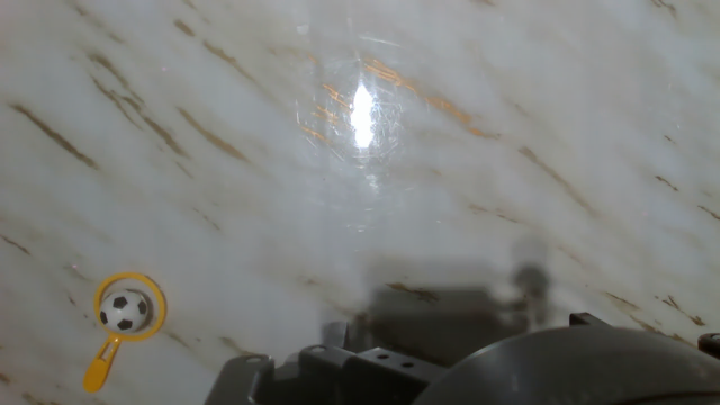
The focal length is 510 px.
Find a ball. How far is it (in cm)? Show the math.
Pixel: (124, 308)
Endpoints: (124, 290), (124, 332)
Span in pixels = 332 - 290 = 42 px
Actual span ≈ 3.2 cm
Distance from the camera = focal length × actual span / span in pixels = 510 × 3.2 / 42 = 38.9 cm
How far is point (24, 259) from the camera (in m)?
0.430
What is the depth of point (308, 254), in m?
0.429
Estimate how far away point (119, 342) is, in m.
0.431
